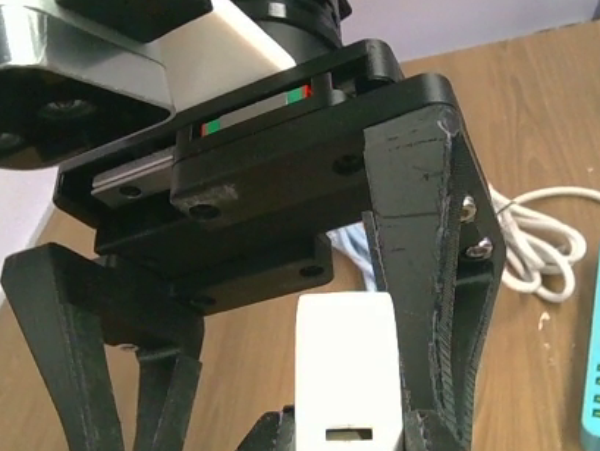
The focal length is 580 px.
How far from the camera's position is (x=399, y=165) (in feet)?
0.373

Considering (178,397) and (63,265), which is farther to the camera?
(178,397)

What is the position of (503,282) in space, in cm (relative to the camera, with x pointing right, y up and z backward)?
(16.4, -4.6, -44.9)

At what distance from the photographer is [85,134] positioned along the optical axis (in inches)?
4.58

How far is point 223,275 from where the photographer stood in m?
0.182

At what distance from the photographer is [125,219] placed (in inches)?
6.71

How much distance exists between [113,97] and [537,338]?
0.384 meters

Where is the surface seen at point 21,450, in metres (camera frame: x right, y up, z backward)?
(-0.240, -0.194, -0.511)

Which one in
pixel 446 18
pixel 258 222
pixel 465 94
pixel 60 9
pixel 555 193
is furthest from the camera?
pixel 446 18

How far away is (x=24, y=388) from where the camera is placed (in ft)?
1.833

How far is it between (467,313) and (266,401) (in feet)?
1.123

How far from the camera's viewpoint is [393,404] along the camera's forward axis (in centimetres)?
8.5

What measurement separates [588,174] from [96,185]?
0.458 meters

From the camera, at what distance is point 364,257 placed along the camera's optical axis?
483 millimetres

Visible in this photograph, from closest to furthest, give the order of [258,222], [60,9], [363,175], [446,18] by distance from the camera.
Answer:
[60,9] < [363,175] < [258,222] < [446,18]

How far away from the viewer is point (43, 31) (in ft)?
0.292

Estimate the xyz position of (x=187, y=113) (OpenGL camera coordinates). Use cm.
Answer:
(-2.8, 2.8, -14.7)

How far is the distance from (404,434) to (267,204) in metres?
0.075

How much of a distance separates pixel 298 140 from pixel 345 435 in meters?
0.066

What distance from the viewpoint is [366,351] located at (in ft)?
0.296

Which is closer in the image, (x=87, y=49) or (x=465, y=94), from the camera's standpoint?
(x=87, y=49)

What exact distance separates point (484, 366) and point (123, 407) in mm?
305

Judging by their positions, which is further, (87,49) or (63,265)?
(63,265)
